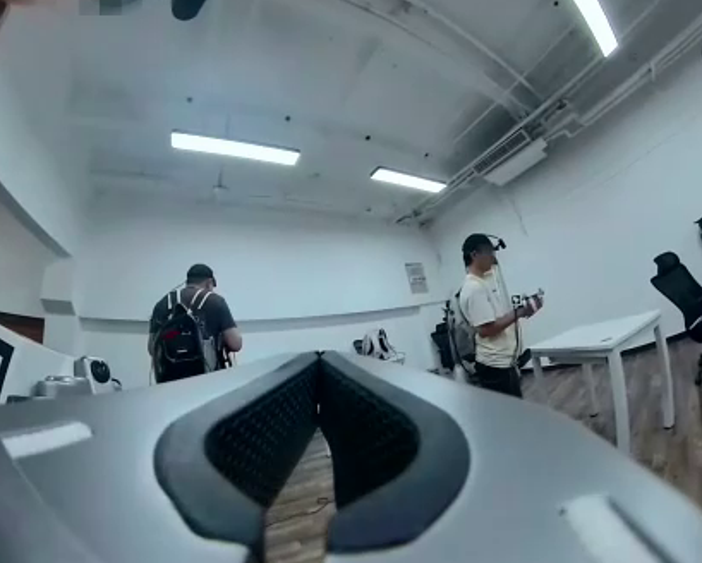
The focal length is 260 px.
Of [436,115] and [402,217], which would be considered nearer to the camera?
[436,115]

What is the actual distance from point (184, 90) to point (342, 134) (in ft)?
5.681

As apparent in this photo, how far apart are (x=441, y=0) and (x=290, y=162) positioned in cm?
197.9

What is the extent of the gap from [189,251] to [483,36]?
3.932 metres

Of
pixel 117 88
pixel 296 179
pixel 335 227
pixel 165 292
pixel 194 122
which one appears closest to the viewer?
pixel 117 88

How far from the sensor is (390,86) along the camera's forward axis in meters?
2.105

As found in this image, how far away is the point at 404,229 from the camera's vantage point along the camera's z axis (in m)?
4.364

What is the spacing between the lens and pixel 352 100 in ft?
7.185

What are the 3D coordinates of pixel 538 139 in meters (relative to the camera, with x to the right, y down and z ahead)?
(2.202, -1.497, 2.362)

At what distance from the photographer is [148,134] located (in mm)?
1912

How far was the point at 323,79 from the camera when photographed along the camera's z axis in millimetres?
1895

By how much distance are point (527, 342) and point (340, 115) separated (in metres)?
3.664

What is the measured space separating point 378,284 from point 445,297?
1350 millimetres

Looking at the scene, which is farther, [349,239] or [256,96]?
[349,239]

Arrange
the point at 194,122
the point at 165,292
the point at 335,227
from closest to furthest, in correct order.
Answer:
the point at 194,122 < the point at 165,292 < the point at 335,227

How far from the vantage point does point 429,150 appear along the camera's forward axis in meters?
3.155

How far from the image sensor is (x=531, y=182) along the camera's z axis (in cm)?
297.4

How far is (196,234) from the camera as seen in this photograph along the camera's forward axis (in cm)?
277.5

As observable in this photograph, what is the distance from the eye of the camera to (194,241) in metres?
2.758

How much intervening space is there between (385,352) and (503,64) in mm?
3347

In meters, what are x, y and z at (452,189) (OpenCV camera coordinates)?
(1.546, -1.323, 3.610)

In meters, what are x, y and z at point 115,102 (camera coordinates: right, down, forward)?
(-2.179, -1.560, 1.440)

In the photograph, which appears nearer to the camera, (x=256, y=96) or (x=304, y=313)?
(x=256, y=96)
